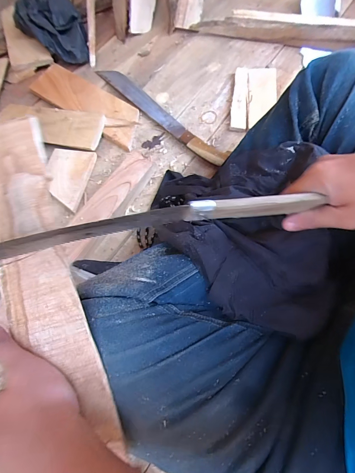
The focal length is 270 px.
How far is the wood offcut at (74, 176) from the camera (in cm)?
56.1
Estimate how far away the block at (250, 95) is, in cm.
61.6
